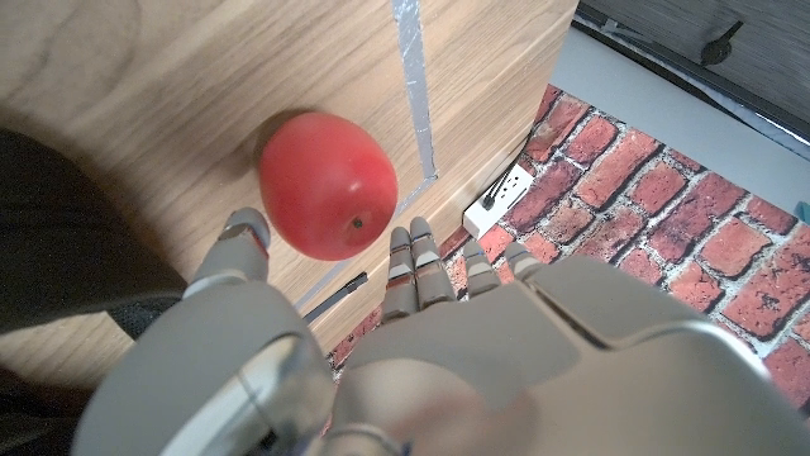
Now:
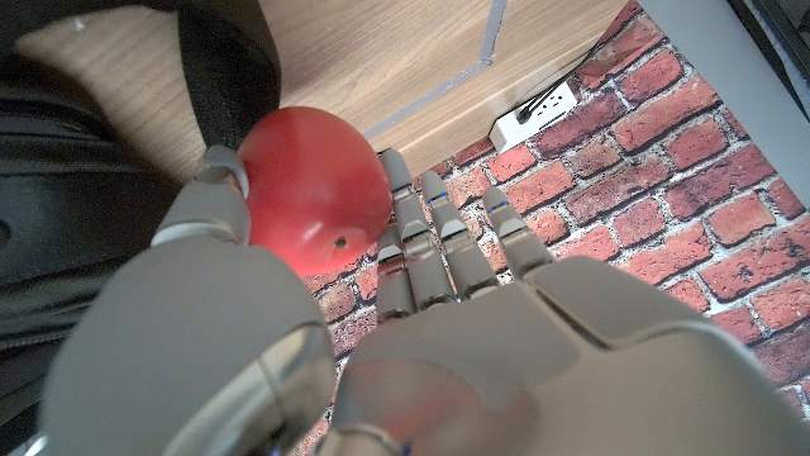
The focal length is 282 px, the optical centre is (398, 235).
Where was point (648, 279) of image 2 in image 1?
hidden
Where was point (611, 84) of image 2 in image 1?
[559, 153]
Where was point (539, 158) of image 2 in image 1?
[517, 235]
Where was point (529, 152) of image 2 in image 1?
[505, 231]
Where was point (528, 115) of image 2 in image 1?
[492, 201]
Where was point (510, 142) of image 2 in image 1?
[483, 228]
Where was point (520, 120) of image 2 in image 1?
[486, 207]
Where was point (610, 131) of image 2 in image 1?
[574, 193]
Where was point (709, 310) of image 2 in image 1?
[757, 353]
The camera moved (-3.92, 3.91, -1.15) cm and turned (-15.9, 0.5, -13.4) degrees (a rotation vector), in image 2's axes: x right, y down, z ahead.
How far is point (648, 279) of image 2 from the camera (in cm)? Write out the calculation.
In image 1: hidden, so can't triangulate
Depth ≈ 48.9 cm
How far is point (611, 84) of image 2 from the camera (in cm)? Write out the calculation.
In image 1: (559, 153)
Lens distortion: small, but non-square pixels can throw off triangulation
Depth ≈ 53.9 cm
